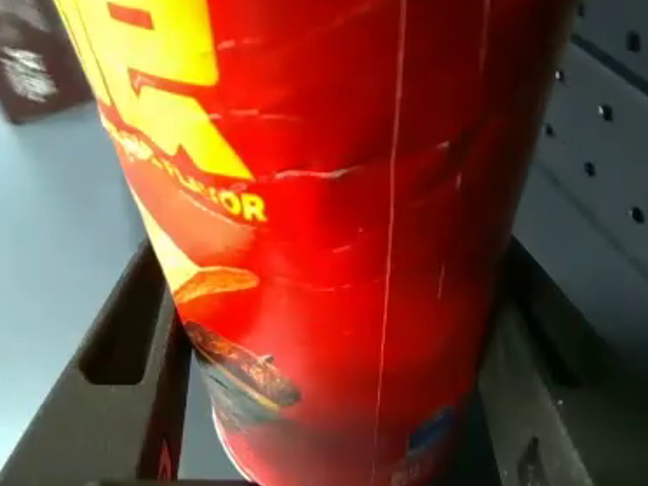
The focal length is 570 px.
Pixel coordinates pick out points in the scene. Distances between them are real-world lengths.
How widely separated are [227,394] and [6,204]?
0.23 m

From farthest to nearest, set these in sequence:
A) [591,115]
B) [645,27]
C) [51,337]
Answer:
[51,337], [591,115], [645,27]

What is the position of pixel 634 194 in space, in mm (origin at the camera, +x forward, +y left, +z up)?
(161, -85, 13)

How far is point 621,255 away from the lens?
174 mm

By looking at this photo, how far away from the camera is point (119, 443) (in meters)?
0.07

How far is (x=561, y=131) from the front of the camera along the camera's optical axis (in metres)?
0.19

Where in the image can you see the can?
[326,180]

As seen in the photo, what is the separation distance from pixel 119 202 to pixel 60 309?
0.205 feet

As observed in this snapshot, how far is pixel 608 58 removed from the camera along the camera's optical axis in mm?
158

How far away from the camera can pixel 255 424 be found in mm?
108

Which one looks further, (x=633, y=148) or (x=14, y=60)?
(x=14, y=60)

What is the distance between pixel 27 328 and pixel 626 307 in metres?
0.22

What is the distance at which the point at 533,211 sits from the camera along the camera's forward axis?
21.8cm

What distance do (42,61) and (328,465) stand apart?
0.26 metres

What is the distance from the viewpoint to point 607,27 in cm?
15.5

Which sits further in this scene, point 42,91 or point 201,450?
point 42,91

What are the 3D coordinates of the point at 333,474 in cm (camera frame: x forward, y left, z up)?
(11.5, -0.2, -4.6)

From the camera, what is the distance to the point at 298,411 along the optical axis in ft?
0.33
